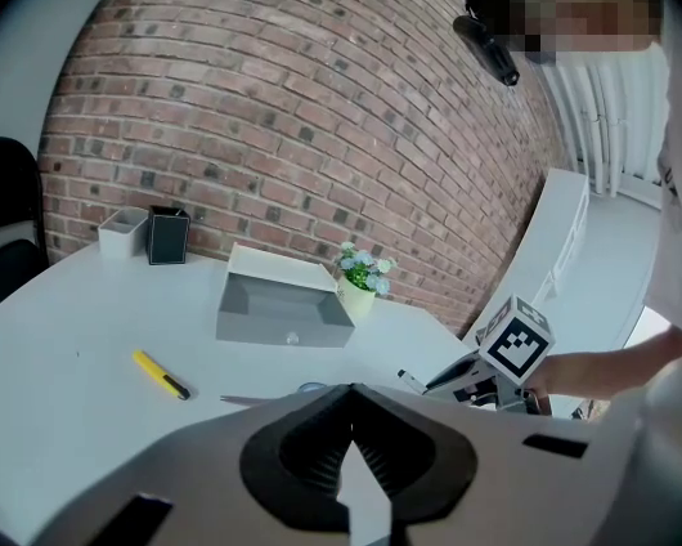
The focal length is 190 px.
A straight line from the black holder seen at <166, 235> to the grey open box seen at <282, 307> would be 12 inches long.
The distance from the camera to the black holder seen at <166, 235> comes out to 14 inches.
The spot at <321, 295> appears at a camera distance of 18 inches.
